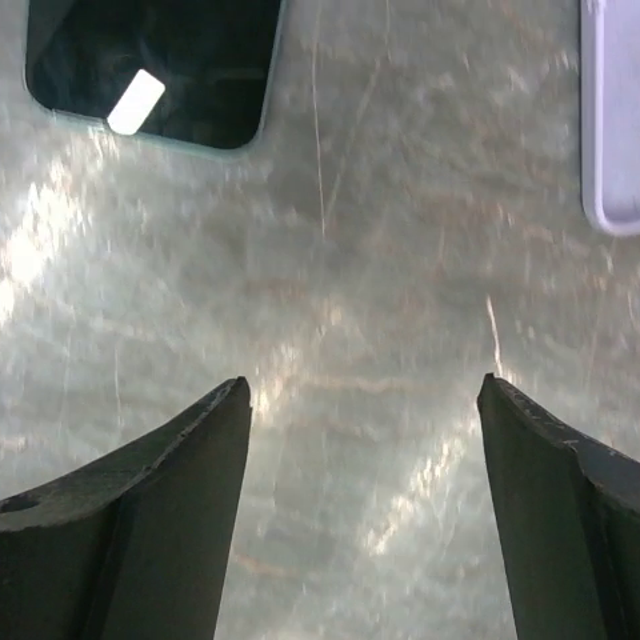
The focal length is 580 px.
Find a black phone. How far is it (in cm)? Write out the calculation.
Pixel: (150, 66)
Edges: (26, 74), (270, 74)
Apparent span = 270 - 26 = 244 px
Physical span ≈ 7.3 cm
Depth = focal length · physical span / apparent span = 580 · 7.3 / 244 = 17.4 cm
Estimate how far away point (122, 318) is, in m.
0.20
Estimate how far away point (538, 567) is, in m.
0.10
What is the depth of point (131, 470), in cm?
8.8
